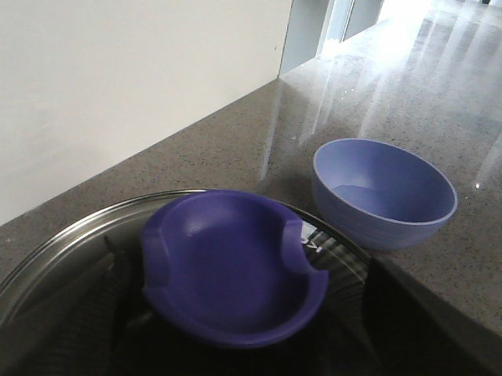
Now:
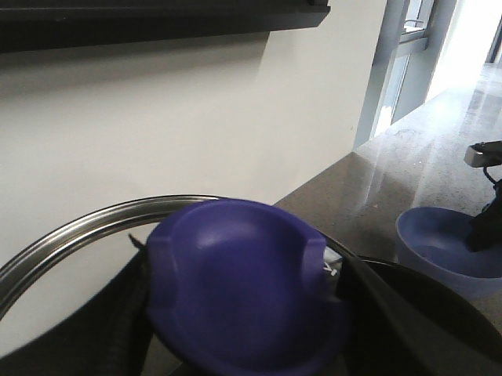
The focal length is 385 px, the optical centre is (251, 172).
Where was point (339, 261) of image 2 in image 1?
moved
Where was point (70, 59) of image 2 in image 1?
out of view
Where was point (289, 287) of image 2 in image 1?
on the gripper
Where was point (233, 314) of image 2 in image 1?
moved
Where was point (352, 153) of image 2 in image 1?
[278, 79]
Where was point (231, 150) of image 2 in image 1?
[75, 55]
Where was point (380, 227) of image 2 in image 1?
[296, 164]
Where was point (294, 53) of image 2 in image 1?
out of view
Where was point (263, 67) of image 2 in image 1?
out of view
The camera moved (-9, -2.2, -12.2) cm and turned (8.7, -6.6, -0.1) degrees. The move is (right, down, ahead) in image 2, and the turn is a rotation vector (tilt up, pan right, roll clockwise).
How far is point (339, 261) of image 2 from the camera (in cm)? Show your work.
Same point in image 1: it moved, so can't triangulate
Depth by eye ≈ 17.9 cm
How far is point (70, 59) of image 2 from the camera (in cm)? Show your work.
Same point in image 1: out of view, so can't triangulate
Depth by eye ≈ 28.7 cm
